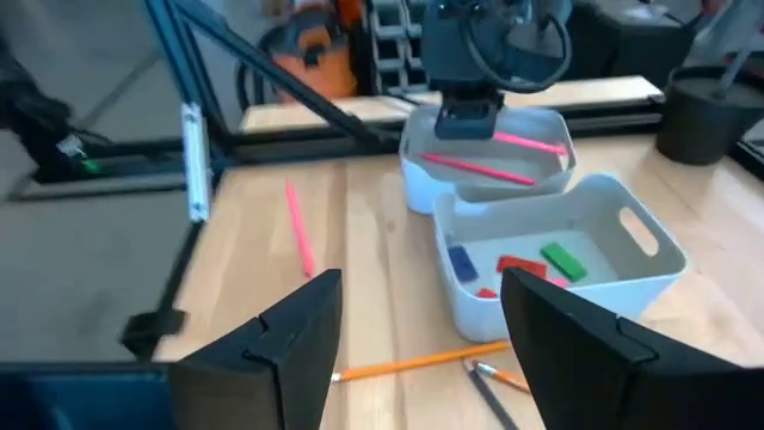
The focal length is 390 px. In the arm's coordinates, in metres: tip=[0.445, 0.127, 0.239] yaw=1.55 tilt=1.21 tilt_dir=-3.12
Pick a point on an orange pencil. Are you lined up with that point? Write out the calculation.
Orange pencil: pixel (390, 368)
Going straight down, the gripper lands: below the image
Gap right in the image ≈ -0.026 m
Gap up in the image ≈ 0.098 m
Image right, in the arm's axes = (cos(yaw), sin(yaw)) = (cos(1.55), sin(1.55)) = (0.021, 1.000)
Image up, in the arm's axes = (-sin(yaw), cos(yaw)) = (-1.000, 0.021)
Move = gap right * image right + gap up * image up = -0.026 * (0.021, 1.000) + 0.098 * (-1.000, 0.021) = (-0.099, -0.024) m
New position = tip + move = (0.445, 0.127) + (-0.099, -0.024) = (0.346, 0.103) m
Distance to move = sqrt((-0.099)^2 + (-0.024)^2) = 0.102 m
Lined up (within 0.02 m)? 0.102 >= 0.02, so no
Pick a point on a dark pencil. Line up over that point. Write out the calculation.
Dark pencil: pixel (481, 386)
Going straight down, the gripper lands: below the image
Gap right in the image ≈ 0.049 m
Gap up in the image ≈ 0.081 m
Image right, in the arm's axes = (cos(yaw), sin(yaw)) = (cos(1.55), sin(1.55)) = (0.021, 1.000)
Image up, in the arm's axes = (-sin(yaw), cos(yaw)) = (-1.000, 0.021)
Move = gap right * image right + gap up * image up = 0.049 * (0.021, 1.000) + 0.081 * (-1.000, 0.021) = (-0.080, 0.051) m
New position = tip + move = (0.445, 0.127) + (-0.080, 0.051) = (0.365, 0.178) m
Distance to move = sqrt((-0.080)^2 + 0.051^2) = 0.095 m
Lined up before moving (within 0.02 m)? 0.095 >= 0.02, so no
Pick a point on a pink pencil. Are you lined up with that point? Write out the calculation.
Pink pencil: pixel (479, 169)
Going straight down, the gripper lands: below the image
Gap right in the image ≈ 0.098 m
Gap up in the image ≈ 0.373 m
Image right, in the arm's axes = (cos(yaw), sin(yaw)) = (cos(1.55), sin(1.55)) = (0.021, 1.000)
Image up, in the arm's axes = (-sin(yaw), cos(yaw)) = (-1.000, 0.021)
Move = gap right * image right + gap up * image up = 0.098 * (0.021, 1.000) + 0.373 * (-1.000, 0.021) = (-0.371, 0.106) m
New position = tip + move = (0.445, 0.127) + (-0.371, 0.106) = (0.074, 0.233) m
Distance to move = sqrt((-0.371)^2 + 0.106^2) = 0.386 m
Lined up (within 0.02 m)? 0.386 >= 0.02, so no
